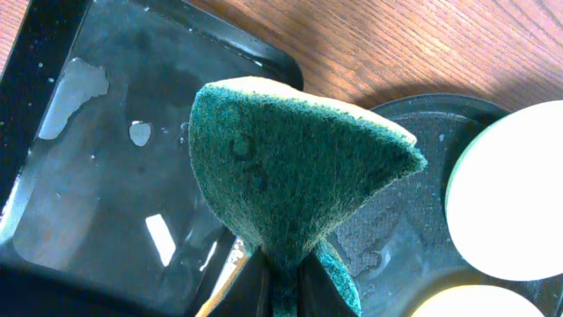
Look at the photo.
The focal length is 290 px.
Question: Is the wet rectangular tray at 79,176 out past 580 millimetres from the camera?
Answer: no

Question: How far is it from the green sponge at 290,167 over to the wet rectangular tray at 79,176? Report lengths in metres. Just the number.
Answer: 0.235

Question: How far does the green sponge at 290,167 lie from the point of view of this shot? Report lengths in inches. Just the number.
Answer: 3.1

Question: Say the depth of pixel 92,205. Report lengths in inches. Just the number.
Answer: 9.5

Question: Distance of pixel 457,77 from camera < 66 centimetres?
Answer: yes

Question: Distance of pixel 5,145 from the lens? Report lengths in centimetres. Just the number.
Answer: 20.6

